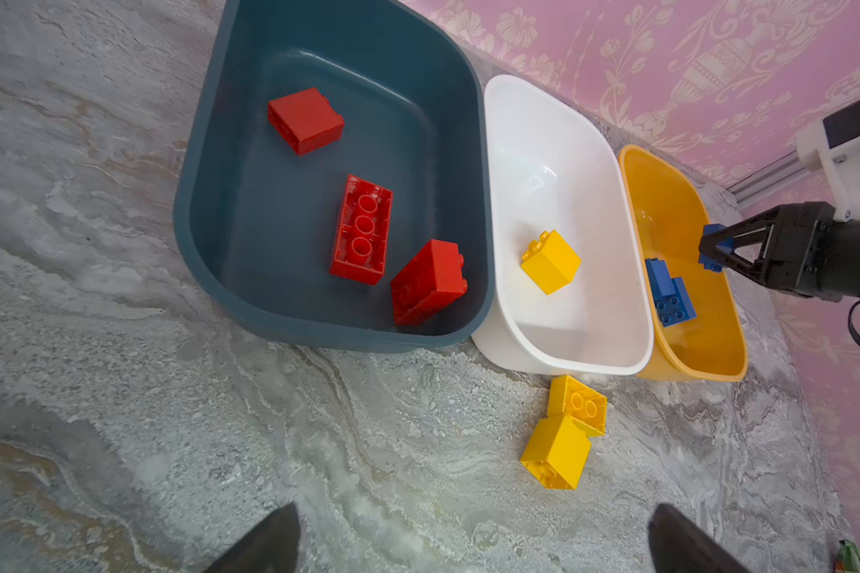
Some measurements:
<question>Suppose a hand passes sideways just in front of the lens, blocking the small red brick at pixel <307, 122> earlier than the yellow lego at pixel <551, 261>. From which side, right or left, did it enter?</question>
<answer>Left</answer>
<question>Turned upside down by a half turn, would the image show the white tub at pixel <584, 329> in its right half?</question>
<answer>No</answer>
<question>Does a push to the left in the image carry the small red brick at pixel <307, 122> toward or away from the yellow lego at pixel <551, 261>?</question>
<answer>Away from</answer>
